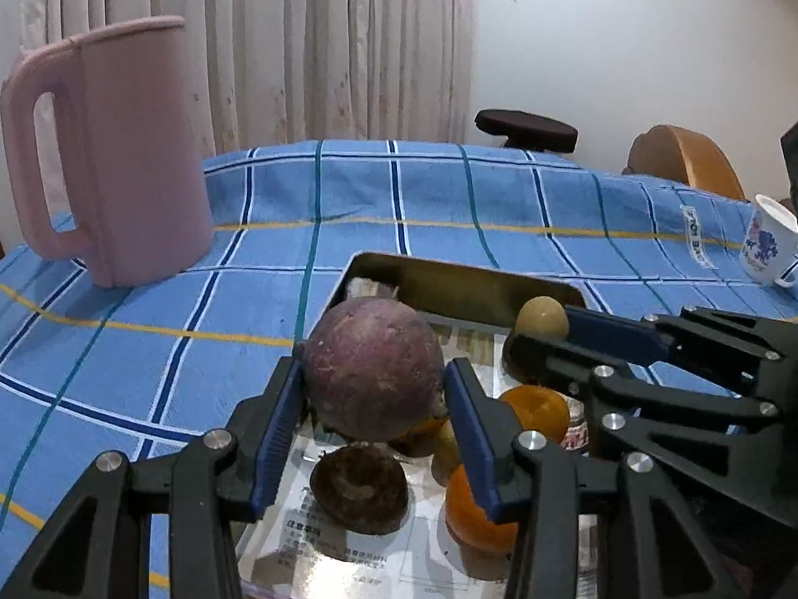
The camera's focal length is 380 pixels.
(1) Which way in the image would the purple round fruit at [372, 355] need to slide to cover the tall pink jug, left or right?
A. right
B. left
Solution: B
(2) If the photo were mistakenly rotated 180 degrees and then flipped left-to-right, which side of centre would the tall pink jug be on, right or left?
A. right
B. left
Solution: B
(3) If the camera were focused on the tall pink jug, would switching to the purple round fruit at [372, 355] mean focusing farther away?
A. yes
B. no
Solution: B
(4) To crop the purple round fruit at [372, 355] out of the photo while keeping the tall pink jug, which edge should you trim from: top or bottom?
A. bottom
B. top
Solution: A
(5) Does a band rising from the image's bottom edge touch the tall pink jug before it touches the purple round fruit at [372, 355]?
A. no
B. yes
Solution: A
